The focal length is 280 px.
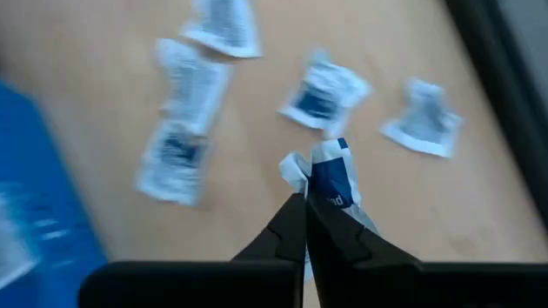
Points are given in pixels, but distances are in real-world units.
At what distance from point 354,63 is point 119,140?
15.8 cm

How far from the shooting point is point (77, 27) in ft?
0.577

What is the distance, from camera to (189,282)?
0.035 meters

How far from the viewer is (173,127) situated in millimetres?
174

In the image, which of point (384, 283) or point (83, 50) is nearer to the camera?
point (384, 283)

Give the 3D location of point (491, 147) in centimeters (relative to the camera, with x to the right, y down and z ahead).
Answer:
(14.7, -0.4, 18.9)

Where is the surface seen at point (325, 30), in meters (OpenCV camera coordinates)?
(0.034, -0.081, 0.185)

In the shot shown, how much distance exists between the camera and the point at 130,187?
0.576 ft

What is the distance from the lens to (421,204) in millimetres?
186

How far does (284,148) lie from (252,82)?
0.047m

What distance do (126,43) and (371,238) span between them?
184mm

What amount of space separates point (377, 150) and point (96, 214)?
183 millimetres

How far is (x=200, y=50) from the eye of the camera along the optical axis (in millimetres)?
179

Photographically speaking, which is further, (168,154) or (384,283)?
(168,154)

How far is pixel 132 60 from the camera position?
17.7 cm

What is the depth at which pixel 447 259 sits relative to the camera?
186mm

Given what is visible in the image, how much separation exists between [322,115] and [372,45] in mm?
59

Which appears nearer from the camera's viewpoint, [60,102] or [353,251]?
[353,251]

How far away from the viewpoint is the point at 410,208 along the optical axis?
0.185 metres

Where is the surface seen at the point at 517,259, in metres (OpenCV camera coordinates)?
(0.165, 0.071, 0.189)

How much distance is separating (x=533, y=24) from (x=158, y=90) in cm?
24.9
